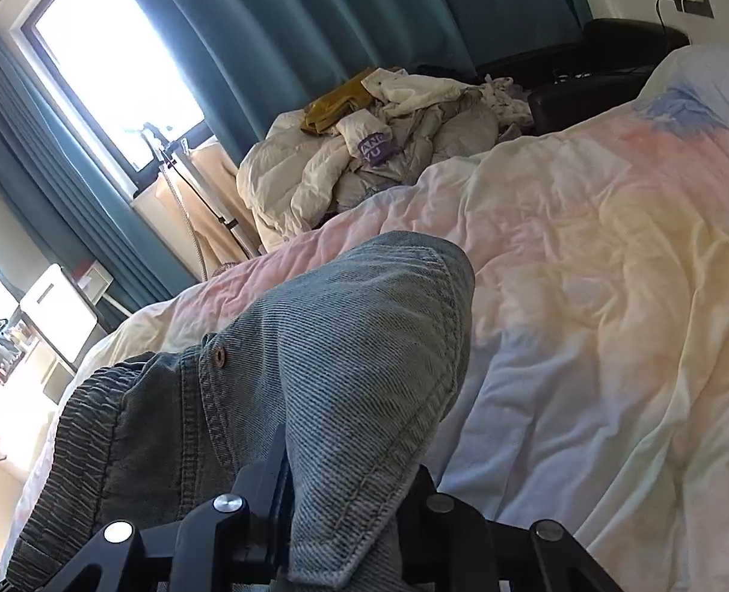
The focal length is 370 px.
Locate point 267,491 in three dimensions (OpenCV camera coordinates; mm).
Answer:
(-24, 48, 80)

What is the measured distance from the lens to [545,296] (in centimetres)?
35.5

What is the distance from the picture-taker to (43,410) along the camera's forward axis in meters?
1.040

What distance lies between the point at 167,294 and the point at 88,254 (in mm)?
564

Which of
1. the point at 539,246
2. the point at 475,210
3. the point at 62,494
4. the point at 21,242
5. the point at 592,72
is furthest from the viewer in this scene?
the point at 21,242

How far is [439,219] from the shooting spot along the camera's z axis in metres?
0.507

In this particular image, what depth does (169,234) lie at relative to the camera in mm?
1724

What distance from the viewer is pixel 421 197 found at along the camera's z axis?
1.843 feet

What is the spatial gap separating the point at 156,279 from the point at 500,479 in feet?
6.460

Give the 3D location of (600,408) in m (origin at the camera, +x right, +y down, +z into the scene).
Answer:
(0.201, 0.087, 0.253)

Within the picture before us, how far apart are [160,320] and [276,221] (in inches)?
21.02

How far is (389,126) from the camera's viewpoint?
992 millimetres

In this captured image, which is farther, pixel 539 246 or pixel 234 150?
pixel 234 150

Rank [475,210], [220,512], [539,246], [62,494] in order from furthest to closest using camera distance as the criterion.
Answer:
[475,210], [539,246], [62,494], [220,512]

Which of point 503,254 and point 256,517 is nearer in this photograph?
point 256,517

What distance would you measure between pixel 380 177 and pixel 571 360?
832 mm

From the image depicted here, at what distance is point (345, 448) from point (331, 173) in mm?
1043

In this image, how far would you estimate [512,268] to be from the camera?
40.2cm

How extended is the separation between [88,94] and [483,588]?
222.2cm

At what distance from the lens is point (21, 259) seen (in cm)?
142.4

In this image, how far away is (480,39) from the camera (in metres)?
1.181

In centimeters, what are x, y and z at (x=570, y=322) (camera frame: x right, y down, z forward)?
(20.4, 2.1, 32.2)

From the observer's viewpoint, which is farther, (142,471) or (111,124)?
(111,124)
